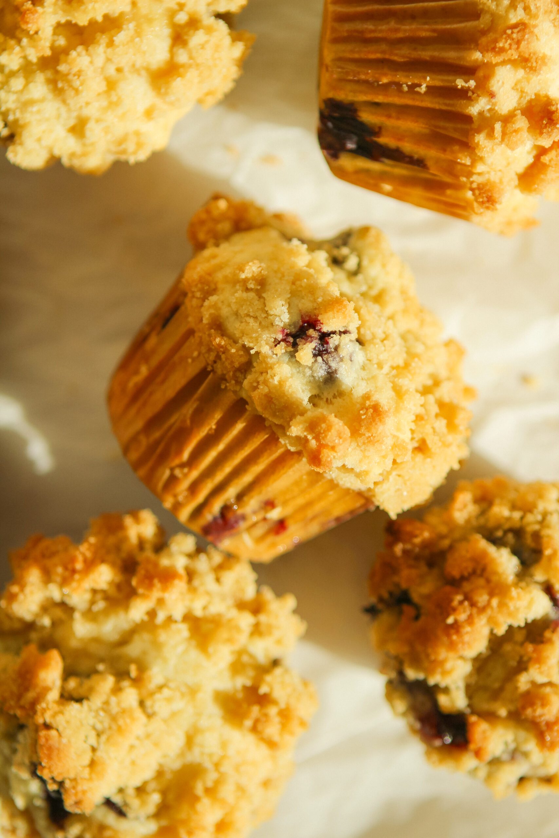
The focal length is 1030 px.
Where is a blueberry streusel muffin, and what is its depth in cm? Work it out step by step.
Location: (288, 385)
Edge pixels: (109, 395), (458, 374)
Apparent size = sqrt((458 - 109)^2 + (395 - 374)^2) = 350 px
Physical size ≈ 7.3 cm
Depth = focal length * physical size / apparent size = 1030 * 7.3 / 350 = 21.5 cm
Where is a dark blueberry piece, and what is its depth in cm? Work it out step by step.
Location: (356, 136)
Edge pixels: (320, 117), (426, 168)
Apparent size = sqrt((426 - 320)^2 + (168 - 117)^2) = 118 px
Physical size ≈ 2.6 cm
Depth = focal length * physical size / apparent size = 1030 * 2.6 / 118 = 22.7 cm
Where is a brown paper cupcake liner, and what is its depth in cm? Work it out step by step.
Location: (214, 447)
Edge pixels: (128, 352), (302, 540)
Apparent size = sqrt((302 - 128)^2 + (540 - 352)^2) = 256 px
Physical size ≈ 5.6 cm
Depth = focal length * physical size / apparent size = 1030 * 5.6 / 256 = 22.5 cm
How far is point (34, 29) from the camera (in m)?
0.21
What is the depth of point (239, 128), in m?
0.26
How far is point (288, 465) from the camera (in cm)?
21.2
